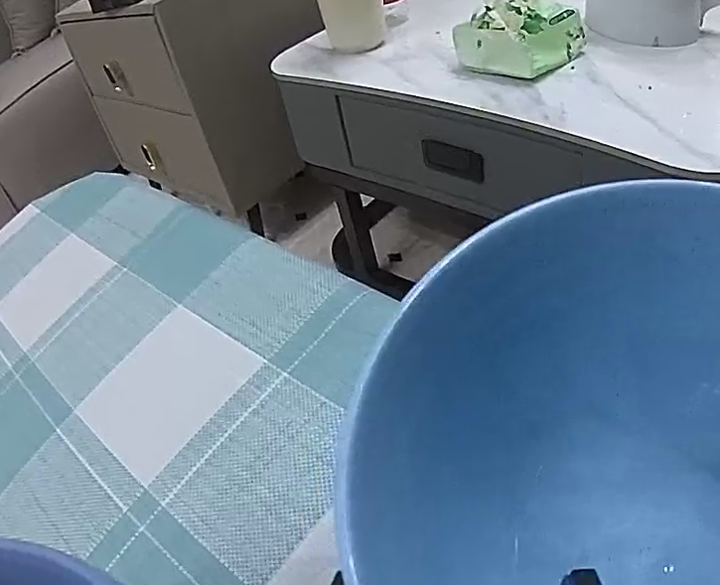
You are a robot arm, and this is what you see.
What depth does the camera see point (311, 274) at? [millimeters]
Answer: 301
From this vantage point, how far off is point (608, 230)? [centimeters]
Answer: 15.8
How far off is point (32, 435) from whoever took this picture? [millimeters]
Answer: 276
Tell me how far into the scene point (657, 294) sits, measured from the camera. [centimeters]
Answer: 16.1
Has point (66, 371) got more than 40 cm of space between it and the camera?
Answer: no
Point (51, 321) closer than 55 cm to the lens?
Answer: yes
